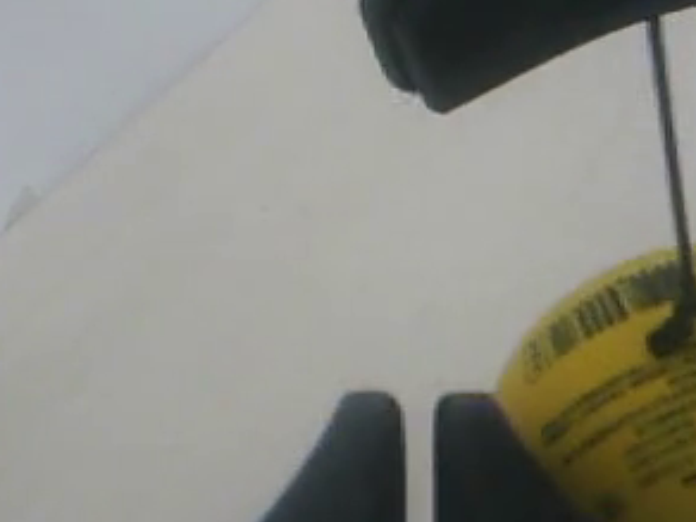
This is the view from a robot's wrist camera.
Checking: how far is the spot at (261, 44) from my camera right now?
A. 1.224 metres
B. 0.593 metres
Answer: B
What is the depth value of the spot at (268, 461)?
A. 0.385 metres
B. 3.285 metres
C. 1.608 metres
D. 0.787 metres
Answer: A
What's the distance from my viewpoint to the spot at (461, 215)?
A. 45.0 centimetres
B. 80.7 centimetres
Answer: A
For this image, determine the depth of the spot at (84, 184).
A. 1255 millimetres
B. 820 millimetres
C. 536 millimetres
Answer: C
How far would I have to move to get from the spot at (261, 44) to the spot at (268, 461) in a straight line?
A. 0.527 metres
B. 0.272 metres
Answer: B
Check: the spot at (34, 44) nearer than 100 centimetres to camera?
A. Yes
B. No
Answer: A
